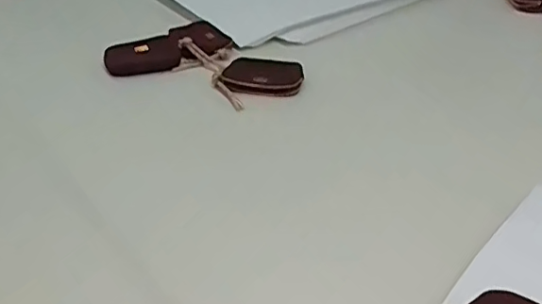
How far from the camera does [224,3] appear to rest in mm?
1132

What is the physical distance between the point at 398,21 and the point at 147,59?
0.458 meters

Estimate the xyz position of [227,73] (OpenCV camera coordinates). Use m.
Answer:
(-0.064, -0.115, 0.802)

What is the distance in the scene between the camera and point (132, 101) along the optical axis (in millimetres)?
798

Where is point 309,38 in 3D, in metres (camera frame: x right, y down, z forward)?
(0.064, -0.191, 0.926)

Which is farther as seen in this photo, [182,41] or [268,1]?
[268,1]

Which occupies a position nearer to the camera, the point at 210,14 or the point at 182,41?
the point at 182,41

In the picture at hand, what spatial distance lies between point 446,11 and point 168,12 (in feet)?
1.771

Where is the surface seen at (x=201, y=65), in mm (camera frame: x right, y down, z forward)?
(-107, -134, 852)

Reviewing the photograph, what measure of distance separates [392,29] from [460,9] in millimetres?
192

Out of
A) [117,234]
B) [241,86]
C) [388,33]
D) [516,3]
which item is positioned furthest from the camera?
[516,3]

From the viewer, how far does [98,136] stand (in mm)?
795

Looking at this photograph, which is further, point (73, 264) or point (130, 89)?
point (73, 264)

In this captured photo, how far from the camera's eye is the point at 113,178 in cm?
81.6

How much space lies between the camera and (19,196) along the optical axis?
86.7 cm

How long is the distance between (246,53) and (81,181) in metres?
0.323

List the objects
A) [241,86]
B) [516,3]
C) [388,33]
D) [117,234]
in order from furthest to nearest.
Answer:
[516,3]
[388,33]
[117,234]
[241,86]

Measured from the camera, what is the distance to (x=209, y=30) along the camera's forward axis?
0.907m

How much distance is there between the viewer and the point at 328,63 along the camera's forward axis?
83.9 cm

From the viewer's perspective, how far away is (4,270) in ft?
3.001

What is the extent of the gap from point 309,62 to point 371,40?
144mm

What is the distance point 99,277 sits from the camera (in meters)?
0.961

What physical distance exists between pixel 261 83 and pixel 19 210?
44.6 cm
